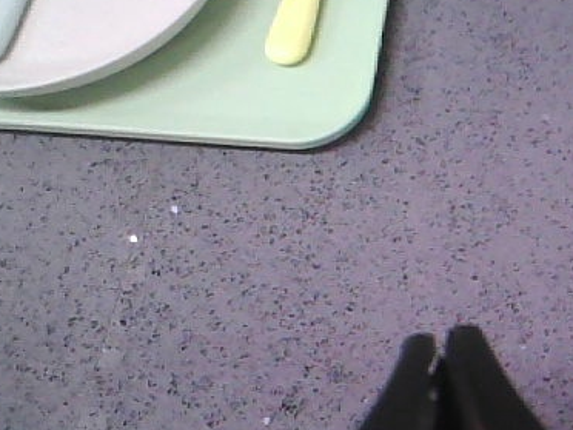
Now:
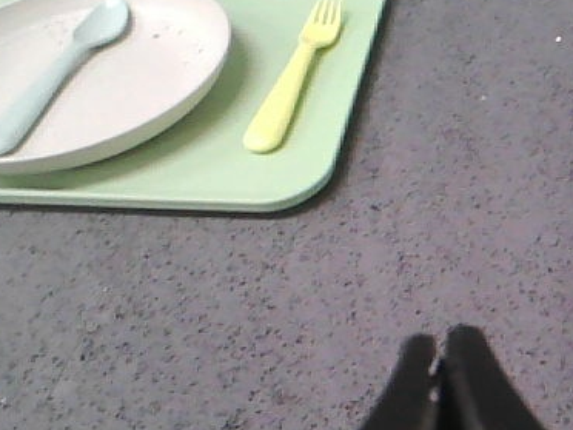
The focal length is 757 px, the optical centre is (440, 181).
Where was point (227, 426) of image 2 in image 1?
[284, 405]
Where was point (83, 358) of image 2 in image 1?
[124, 323]
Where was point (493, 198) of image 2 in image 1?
[552, 131]
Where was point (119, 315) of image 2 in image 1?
[154, 271]
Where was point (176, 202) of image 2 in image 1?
[200, 134]
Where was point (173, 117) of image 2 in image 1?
[184, 22]
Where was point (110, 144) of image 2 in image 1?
[116, 62]
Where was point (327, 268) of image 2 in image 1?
[373, 219]
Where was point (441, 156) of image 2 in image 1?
[491, 71]
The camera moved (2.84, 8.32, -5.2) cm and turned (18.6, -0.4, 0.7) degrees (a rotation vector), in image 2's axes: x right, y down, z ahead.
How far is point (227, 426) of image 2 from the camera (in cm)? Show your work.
Same point in image 1: (284, 405)
Lens distortion: small
With the camera's turn undone = (284, 405) rotated by (-18.6, 0.4, -0.7) degrees = (268, 714)
Parallax in y = 714 - 426 = 288 px
Pixels from centre = 714 - 181 = 533 px
Depth = (focal length * move down - pixels from centre * move ahead) / parallax = (757 * 8.32 - 533 * (-5.2)) / 288 = (6298.24 - (-2771.6)) / 288 = 9069.84 / 288 = 31.5 cm
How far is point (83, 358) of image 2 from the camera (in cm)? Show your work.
Same point in image 1: (124, 323)
Lens distortion: small
With the camera's turn undone = (124, 323) rotated by (-18.6, 0.4, -0.7) degrees = (94, 608)
Parallax in y = 608 - 358 = 250 px
Pixels from centre = 608 - 181 = 427 px
Depth = (focal length * move down - pixels from centre * move ahead) / parallax = (757 * 8.32 - 427 * (-5.2)) / 250 = (6298.24 - (-2220.4)) / 250 = 8518.64 / 250 = 34.1 cm
